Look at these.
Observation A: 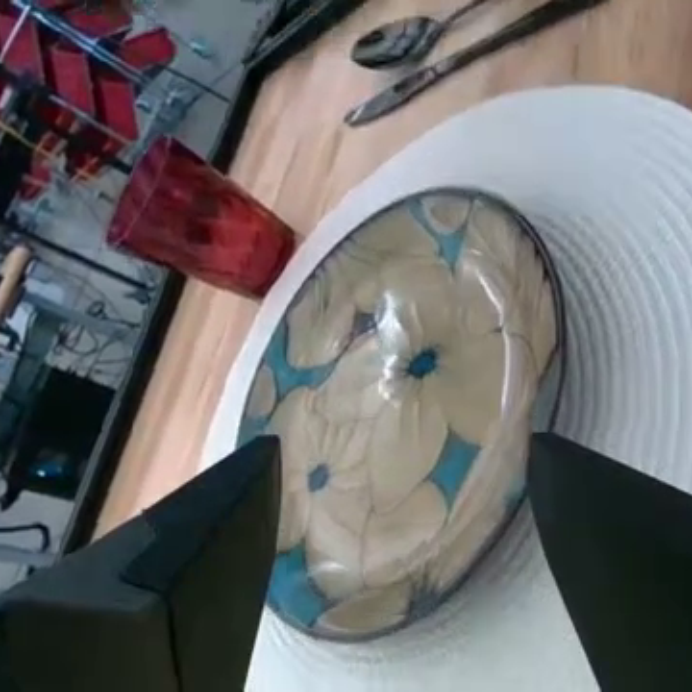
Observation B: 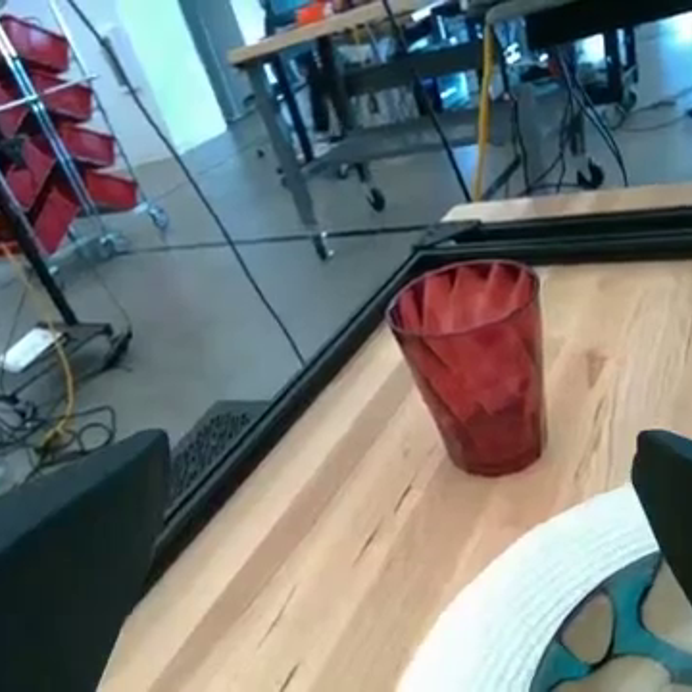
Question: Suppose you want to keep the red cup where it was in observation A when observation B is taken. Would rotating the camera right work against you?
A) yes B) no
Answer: B)

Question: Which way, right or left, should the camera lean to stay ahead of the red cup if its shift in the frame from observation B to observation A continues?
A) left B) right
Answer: A)

